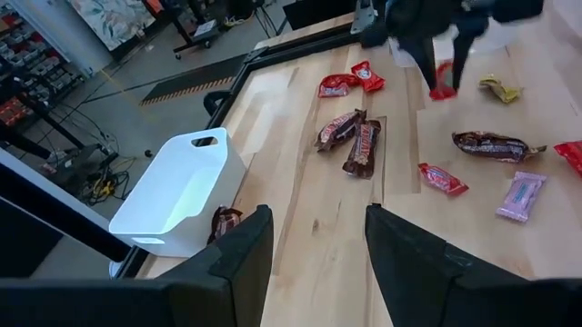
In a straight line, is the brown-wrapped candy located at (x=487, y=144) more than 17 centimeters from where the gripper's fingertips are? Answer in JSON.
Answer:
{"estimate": true}
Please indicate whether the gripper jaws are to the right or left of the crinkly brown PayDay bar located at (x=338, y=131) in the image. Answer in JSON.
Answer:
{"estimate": "left"}
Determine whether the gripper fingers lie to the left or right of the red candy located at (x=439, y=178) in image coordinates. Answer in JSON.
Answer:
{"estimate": "left"}
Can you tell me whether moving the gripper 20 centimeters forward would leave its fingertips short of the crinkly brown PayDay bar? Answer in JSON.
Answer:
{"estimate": true}
